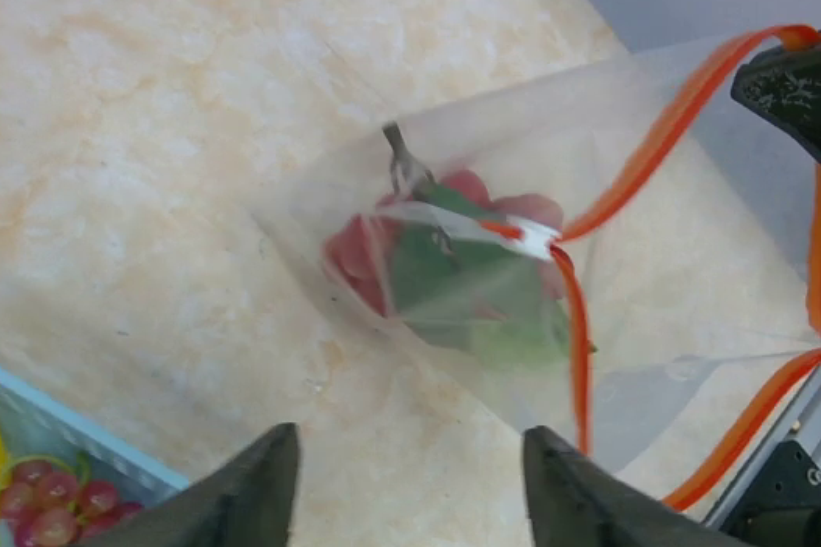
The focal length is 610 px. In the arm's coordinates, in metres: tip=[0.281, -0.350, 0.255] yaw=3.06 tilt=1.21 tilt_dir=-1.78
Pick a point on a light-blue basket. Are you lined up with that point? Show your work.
Light-blue basket: at (21, 424)
Going straight down, the gripper lands at: (285, 514)
Gap right in the image ≈ -0.145 m
Gap up in the image ≈ 0.040 m
Image right, in the arm's axes = (cos(yaw), sin(yaw)) = (cos(3.06), sin(3.06)) = (-0.997, 0.082)
Image up, in the arm's axes = (-sin(yaw), cos(yaw)) = (-0.082, -0.997)
Move = gap right × image right + gap up × image up = -0.145 × (-0.997, 0.082) + 0.040 × (-0.082, -0.997) = (0.141, -0.052) m
New position = tip + move = (0.281, -0.350) + (0.141, -0.052) = (0.422, -0.402) m
Distance to move = √(0.141² + (-0.052)²) = 0.150 m
Lined up (within 0.02 m)? 0.150 ≥ 0.02, so no
